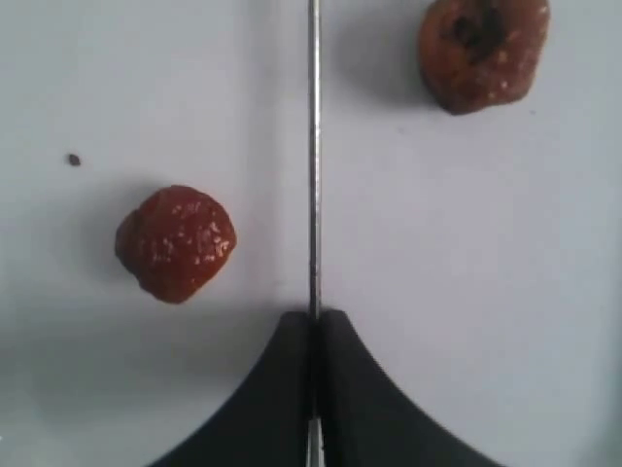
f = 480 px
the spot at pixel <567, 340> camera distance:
116 mm.
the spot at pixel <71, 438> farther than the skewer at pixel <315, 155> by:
30 mm.
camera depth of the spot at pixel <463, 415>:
124 mm.
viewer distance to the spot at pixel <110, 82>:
109 mm.
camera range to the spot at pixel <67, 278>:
123 mm.
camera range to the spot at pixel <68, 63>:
109 mm.
